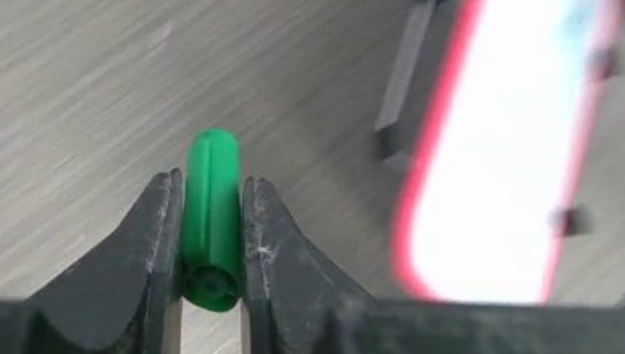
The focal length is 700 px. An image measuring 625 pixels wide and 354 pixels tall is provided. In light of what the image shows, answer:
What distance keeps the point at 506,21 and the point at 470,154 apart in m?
0.07

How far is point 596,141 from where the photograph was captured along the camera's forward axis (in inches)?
23.96

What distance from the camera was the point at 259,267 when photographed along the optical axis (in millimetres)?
94

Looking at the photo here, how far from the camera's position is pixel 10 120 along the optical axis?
460 millimetres

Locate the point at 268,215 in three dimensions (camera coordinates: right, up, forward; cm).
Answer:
(-0.8, -0.6, 11.7)

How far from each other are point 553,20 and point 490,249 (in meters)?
0.14

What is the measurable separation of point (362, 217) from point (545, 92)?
0.16 meters

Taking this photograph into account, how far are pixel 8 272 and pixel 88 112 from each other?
0.12m

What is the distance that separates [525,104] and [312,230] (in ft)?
0.60

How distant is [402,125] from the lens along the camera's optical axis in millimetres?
555

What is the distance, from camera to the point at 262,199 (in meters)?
0.13

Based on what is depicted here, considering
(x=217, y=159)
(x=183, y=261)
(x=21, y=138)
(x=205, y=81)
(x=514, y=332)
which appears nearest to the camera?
(x=514, y=332)

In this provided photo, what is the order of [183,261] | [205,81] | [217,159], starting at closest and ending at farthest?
[183,261] → [217,159] → [205,81]

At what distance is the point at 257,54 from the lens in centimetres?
52.8

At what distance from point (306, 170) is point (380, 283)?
0.10 metres

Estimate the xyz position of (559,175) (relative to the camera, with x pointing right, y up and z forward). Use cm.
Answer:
(17.7, 0.3, 53.6)

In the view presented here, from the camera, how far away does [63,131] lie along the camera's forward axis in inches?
18.55

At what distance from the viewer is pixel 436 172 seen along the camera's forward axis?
28.8 cm

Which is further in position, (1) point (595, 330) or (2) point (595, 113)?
(2) point (595, 113)

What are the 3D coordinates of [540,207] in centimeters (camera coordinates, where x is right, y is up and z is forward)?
(14.9, -1.9, 49.1)

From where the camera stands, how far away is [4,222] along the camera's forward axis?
44.9 centimetres

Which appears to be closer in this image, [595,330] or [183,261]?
[595,330]
